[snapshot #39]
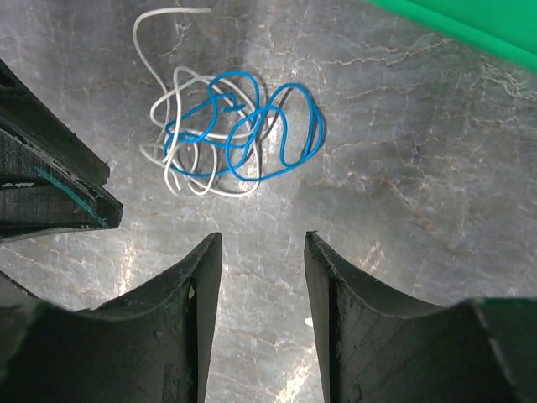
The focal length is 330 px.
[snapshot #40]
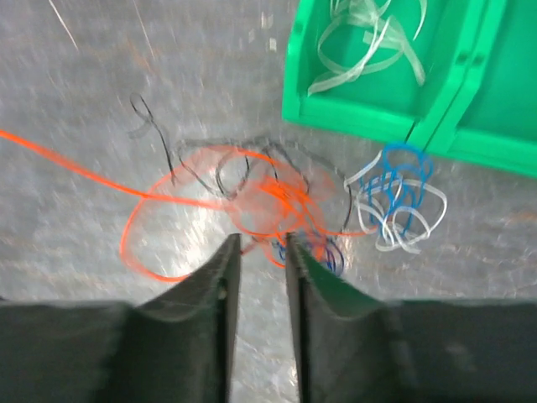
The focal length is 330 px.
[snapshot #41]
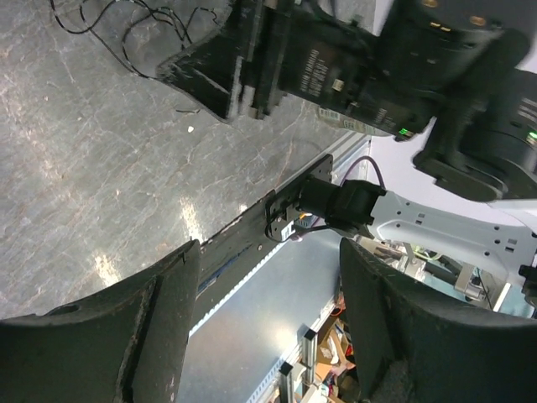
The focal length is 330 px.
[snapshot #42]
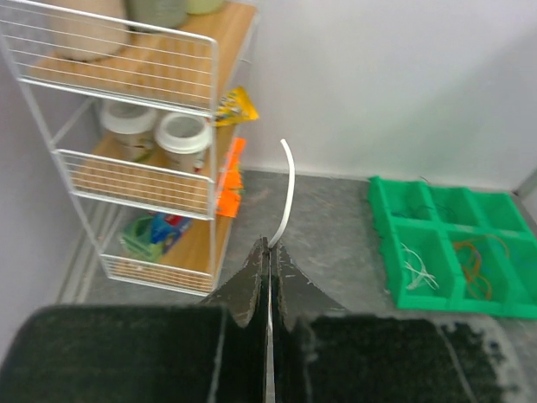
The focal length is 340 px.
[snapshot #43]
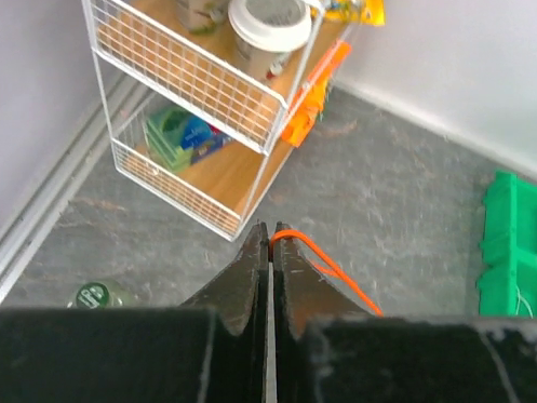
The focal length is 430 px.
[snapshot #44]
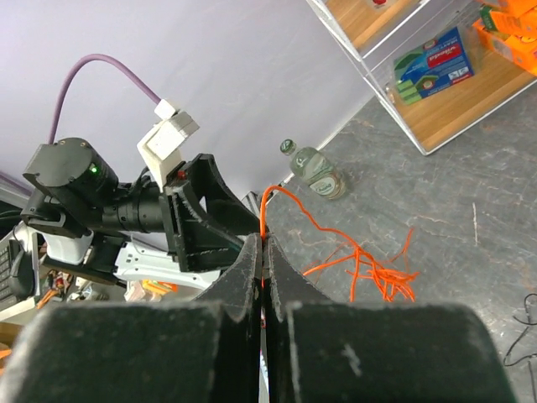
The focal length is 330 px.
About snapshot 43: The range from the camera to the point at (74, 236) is 55.8 cm.
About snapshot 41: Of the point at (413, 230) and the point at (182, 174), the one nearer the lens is the point at (182, 174).
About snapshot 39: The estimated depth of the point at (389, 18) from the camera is 14.8 cm.
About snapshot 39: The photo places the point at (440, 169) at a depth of 15.9 cm.
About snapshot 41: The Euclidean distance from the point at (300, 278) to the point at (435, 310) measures 66.4 cm.
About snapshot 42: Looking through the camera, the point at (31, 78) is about 34.1 cm away.
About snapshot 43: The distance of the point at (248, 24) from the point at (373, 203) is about 41.8 cm.
